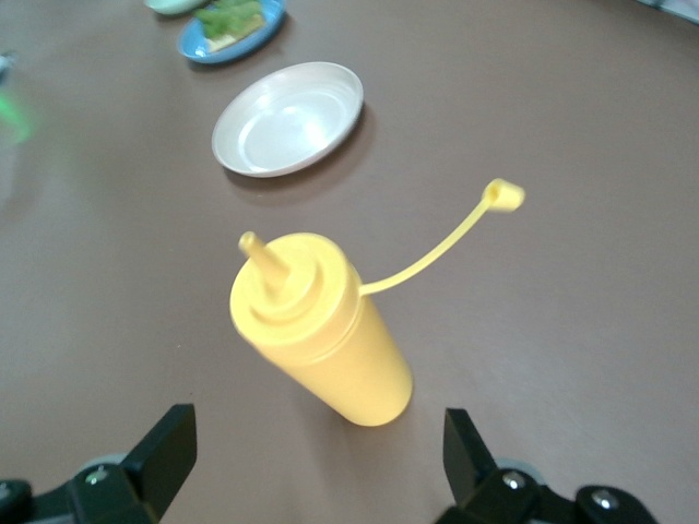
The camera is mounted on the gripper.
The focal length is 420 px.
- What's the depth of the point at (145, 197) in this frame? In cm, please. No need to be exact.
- From where the picture was taken, the point at (145, 197) is about 56 centimeters away.
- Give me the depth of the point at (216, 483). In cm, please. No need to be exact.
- The estimated depth of the point at (216, 483) from the camera is 33 centimeters.
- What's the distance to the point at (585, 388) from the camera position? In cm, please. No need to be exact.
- The camera sees the point at (585, 388) at a depth of 28 centimeters.
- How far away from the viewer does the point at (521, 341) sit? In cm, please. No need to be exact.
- Relative to the camera, the point at (521, 341) sits at a depth of 31 centimeters.
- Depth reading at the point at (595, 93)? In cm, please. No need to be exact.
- The range from the camera to the point at (595, 93) is 42 centimeters.
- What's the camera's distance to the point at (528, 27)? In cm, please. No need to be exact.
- The point at (528, 27) has a depth from the camera of 51 centimeters.
